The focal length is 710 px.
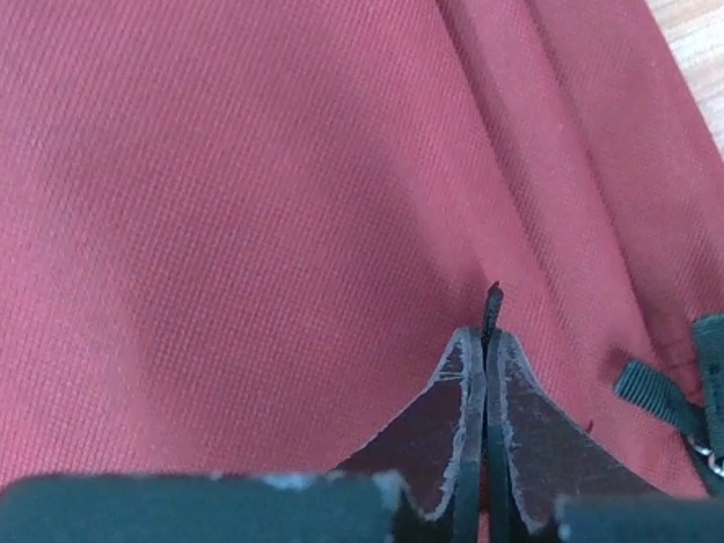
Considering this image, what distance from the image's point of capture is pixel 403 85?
0.144m

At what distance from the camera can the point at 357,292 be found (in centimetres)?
14.9

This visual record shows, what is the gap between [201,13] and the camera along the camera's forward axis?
137 millimetres

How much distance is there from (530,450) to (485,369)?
37 mm

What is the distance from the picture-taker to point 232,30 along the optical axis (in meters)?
0.138

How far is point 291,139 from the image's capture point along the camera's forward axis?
143 millimetres

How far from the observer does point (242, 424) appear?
0.150 m

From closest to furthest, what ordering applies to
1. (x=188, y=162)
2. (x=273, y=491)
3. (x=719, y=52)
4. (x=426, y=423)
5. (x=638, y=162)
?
(x=273, y=491) → (x=426, y=423) → (x=188, y=162) → (x=638, y=162) → (x=719, y=52)

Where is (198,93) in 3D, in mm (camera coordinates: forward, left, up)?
(139, 30, 33)

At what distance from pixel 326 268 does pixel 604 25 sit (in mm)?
86

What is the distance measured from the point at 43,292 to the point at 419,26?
3.53 inches

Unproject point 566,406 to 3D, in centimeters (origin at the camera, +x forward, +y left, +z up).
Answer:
(15.7, -4.7, -3.1)

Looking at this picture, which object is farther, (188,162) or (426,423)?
(188,162)

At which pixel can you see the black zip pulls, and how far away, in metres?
(721,374), 0.159 metres

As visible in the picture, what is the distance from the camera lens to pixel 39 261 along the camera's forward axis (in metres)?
0.144

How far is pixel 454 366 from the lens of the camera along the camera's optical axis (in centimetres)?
11.8

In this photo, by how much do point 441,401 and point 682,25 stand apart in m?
0.165
